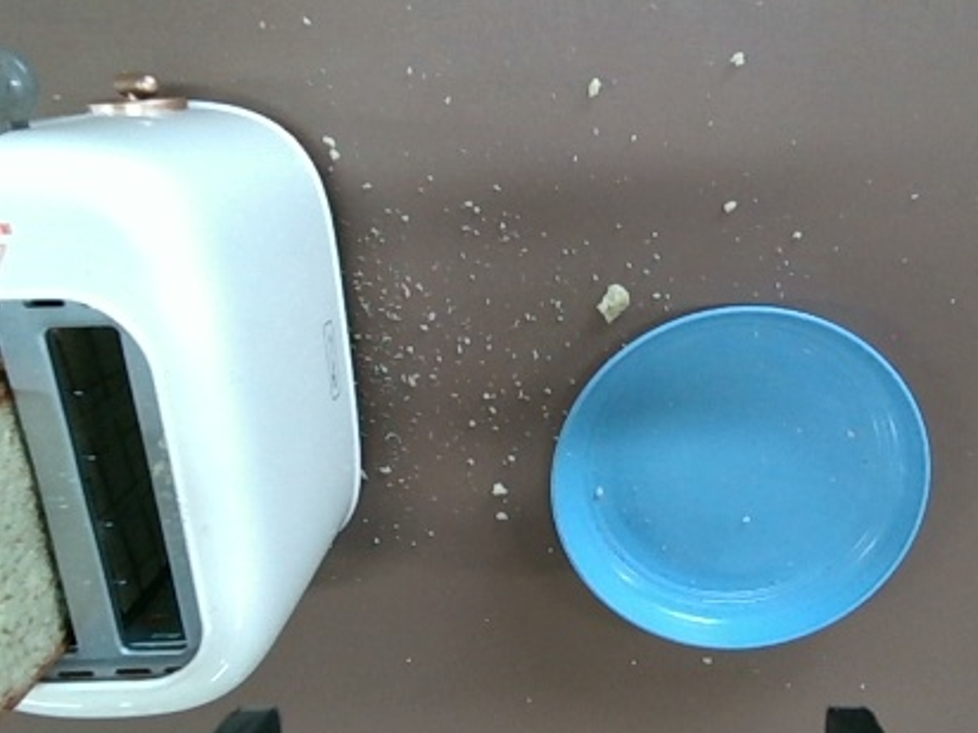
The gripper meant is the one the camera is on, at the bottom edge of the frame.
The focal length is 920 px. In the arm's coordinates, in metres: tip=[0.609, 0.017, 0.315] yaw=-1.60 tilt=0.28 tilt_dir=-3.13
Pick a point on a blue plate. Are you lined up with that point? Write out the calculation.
Blue plate: pixel (741, 475)
Spot straight below the gripper: (586, 276)
Gap right in the image ≈ 0.081 m
Gap up in the image ≈ -0.110 m
Image right, in the arm's axes = (cos(yaw), sin(yaw)) = (cos(-1.60), sin(-1.60)) = (-0.029, -1.000)
Image up, in the arm's axes = (-sin(yaw), cos(yaw)) = (1.000, -0.029)
Move = gap right × image right + gap up × image up = 0.081 × (-0.029, -1.000) + (-0.110) × (1.000, -0.029) = (-0.112, -0.078) m
Goal = tip + move = (0.609, 0.017) + (-0.112, -0.078) = (0.497, -0.061) m
Distance to move = √((-0.112)² + (-0.078)²) = 0.136 m
Lined up (within 0.02 m)? 0.136 ≥ 0.02, so no
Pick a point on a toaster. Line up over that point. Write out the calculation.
Toaster: pixel (129, 252)
Spot straight below the gripper: (586, 276)
Gap right in the image ≈ -0.143 m
Gap up in the image ≈ 0.052 m
Image right, in the arm's axes = (cos(yaw), sin(yaw)) = (cos(-1.60), sin(-1.60)) = (-0.029, -1.000)
Image up, in the arm's axes = (-sin(yaw), cos(yaw)) = (1.000, -0.029)
Move = gap right × image right + gap up × image up = -0.143 × (-0.029, -1.000) + 0.052 × (1.000, -0.029) = (0.056, 0.141) m
Goal = tip + move = (0.609, 0.017) + (0.056, 0.141) = (0.665, 0.158) m
Distance to move = √(0.056² + 0.141²) = 0.152 m
Lined up before the move (within 0.02 m)? 0.152 ≥ 0.02, so no
